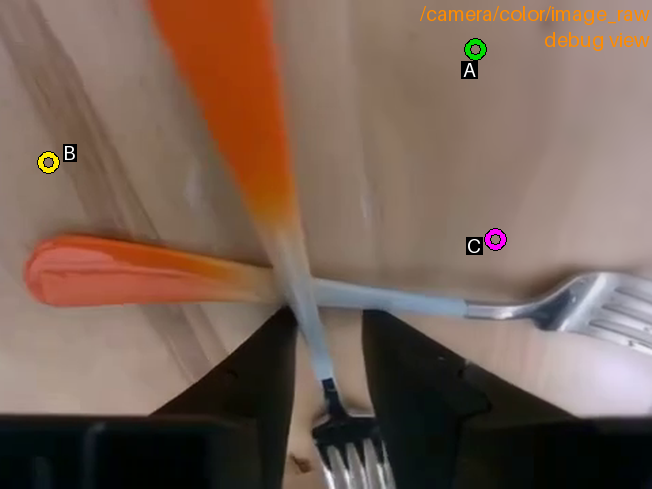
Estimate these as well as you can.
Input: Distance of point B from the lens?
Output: 0.07 metres.
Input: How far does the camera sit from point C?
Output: 0.10 metres.
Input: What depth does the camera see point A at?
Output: 0.07 metres.
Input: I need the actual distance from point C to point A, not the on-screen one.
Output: 0.04 metres.
